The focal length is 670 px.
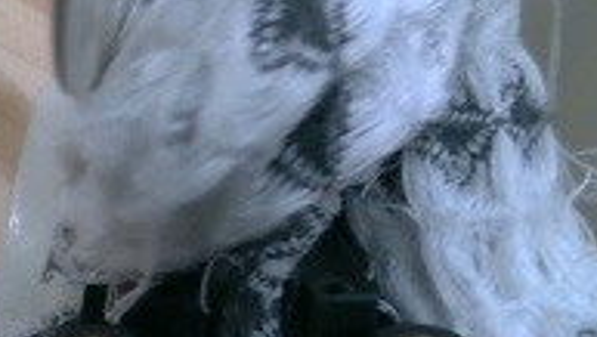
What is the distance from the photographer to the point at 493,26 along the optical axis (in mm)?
93

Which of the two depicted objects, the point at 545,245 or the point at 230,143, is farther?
the point at 545,245

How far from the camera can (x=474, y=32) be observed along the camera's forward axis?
93 millimetres

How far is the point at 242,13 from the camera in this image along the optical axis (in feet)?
0.244

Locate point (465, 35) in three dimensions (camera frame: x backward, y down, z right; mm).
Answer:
(-92, -17, 20)

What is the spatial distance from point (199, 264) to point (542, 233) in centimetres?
4.6

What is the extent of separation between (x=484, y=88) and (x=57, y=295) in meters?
0.068

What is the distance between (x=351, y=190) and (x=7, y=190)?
0.233 feet

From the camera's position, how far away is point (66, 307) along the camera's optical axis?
0.091 metres

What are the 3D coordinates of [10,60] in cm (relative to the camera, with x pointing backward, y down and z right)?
(-14.2, -2.4, -6.4)

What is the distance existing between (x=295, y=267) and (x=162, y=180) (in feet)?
0.067

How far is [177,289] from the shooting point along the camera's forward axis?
0.079 m

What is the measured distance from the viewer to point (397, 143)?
0.084 m

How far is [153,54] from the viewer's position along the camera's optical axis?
0.247 ft

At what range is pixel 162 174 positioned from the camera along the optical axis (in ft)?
0.243

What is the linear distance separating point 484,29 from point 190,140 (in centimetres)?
4.3

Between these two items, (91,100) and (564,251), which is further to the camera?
(564,251)

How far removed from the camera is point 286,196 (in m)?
0.081

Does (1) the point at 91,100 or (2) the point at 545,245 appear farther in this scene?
(2) the point at 545,245

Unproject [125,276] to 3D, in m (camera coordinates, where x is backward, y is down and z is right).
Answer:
(-0.083, 0.014, -0.022)

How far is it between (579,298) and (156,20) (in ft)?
0.215
